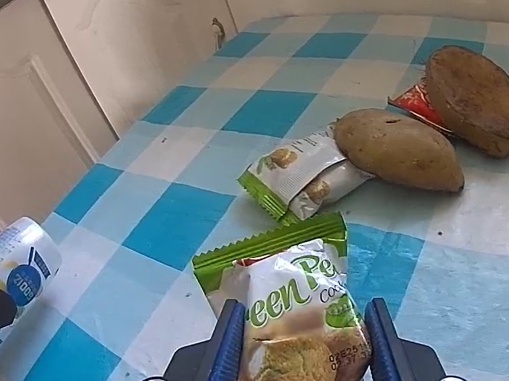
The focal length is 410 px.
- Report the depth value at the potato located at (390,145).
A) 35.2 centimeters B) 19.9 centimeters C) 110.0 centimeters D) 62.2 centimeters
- B
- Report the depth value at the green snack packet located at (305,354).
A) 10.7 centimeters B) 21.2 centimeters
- A
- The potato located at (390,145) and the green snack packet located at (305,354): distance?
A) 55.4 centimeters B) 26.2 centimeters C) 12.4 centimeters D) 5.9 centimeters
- C
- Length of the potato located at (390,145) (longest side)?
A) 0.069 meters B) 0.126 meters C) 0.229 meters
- A
